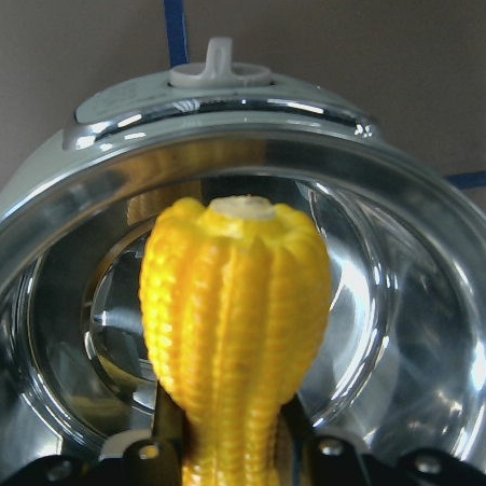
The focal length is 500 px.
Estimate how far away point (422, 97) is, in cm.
28.6
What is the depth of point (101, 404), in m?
0.277
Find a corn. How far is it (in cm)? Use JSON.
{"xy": [236, 283], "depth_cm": 11.2}
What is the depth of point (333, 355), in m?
0.281
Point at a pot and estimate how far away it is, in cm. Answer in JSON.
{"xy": [27, 366], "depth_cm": 24.3}
